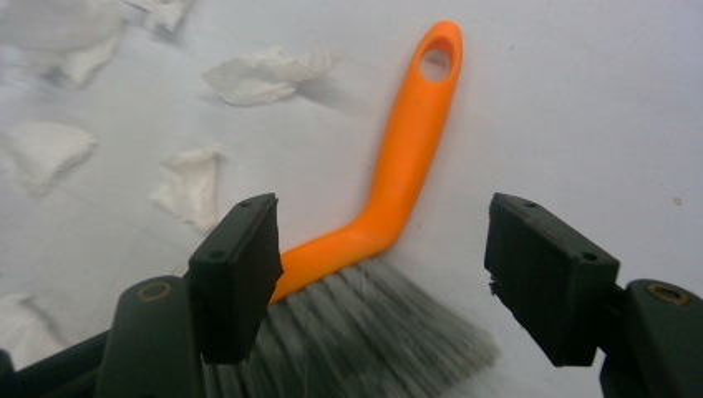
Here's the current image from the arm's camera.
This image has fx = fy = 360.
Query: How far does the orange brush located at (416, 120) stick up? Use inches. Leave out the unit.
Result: 0.8
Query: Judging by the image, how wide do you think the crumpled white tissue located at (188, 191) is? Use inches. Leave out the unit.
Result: 1.1
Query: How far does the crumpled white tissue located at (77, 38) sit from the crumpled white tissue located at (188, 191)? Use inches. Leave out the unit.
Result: 4.4
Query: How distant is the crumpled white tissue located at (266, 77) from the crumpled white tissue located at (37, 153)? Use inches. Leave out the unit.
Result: 4.5
